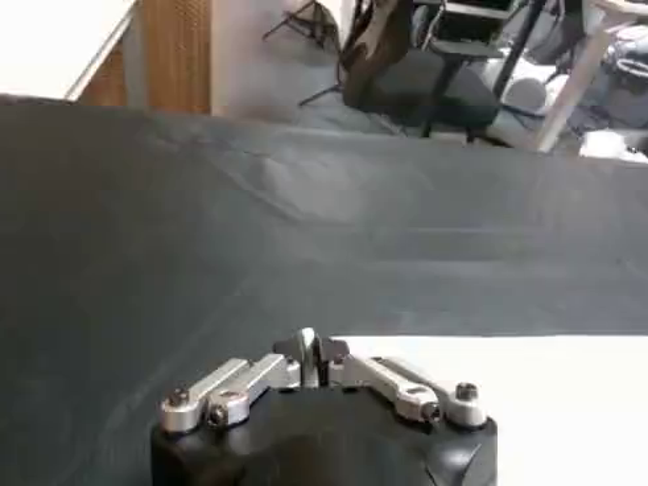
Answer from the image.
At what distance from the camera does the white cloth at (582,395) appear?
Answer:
Around 24.3 centimetres.
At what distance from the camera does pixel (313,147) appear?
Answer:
Around 38.0 centimetres.
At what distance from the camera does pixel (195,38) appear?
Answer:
Around 84.6 centimetres.
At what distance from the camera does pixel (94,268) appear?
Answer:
Around 24.1 centimetres.
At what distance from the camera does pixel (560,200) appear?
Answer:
Around 38.6 centimetres.
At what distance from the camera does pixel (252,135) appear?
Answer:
Around 37.8 centimetres.
